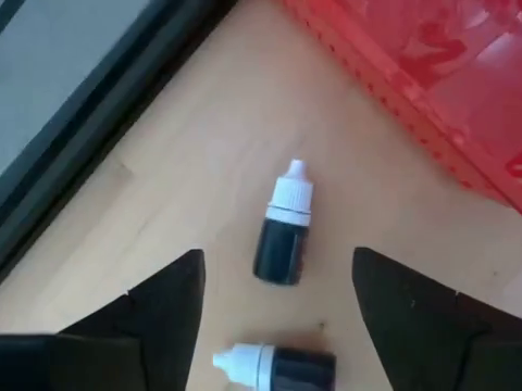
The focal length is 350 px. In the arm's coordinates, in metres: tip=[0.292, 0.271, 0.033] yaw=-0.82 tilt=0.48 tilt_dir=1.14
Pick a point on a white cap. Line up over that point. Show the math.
White cap: at (245, 362)
Spot straight below the gripper: (283, 255)
Offset right in the picture ≈ -0.015 m
Offset up in the picture ≈ -0.039 m
Picture right, in the arm's axes = (cos(yaw), sin(yaw)) = (cos(-0.82), sin(-0.82)) = (0.682, -0.731)
Picture up, in the arm's axes = (-sin(yaw), cos(yaw)) = (0.731, 0.682)
Move = offset right * picture right + offset up * picture up = -0.015 * (0.682, -0.731) + (-0.039) * (0.731, 0.682) = (-0.039, -0.016) m
Target = tip + move = (0.292, 0.271) + (-0.039, -0.016) = (0.253, 0.255) m
Length of the move = sqrt((-0.039)^2 + (-0.016)^2) = 0.042 m
Already lined up (within 0.02 m)? 0.042 >= 0.02, so no
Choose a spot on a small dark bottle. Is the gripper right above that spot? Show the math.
Small dark bottle: at (288, 212)
Spot straight below the gripper: (283, 255)
Offset right in the picture ≈ 0.002 m
Offset up in the picture ≈ 0.016 m
Picture right, in the arm's axes = (cos(yaw), sin(yaw)) = (cos(-0.82), sin(-0.82)) = (0.682, -0.731)
Picture up, in the arm's axes = (-sin(yaw), cos(yaw)) = (0.731, 0.682)
Move = offset right * picture right + offset up * picture up = 0.002 * (0.682, -0.731) + 0.016 * (0.731, 0.682) = (0.013, 0.009) m
Target = tip + move = (0.292, 0.271) + (0.013, 0.009) = (0.305, 0.280) m
Length of the move = sqrt(0.013^2 + 0.009^2) = 0.016 m
Lined up (within 0.02 m)? 0.016 < 0.02, so yes
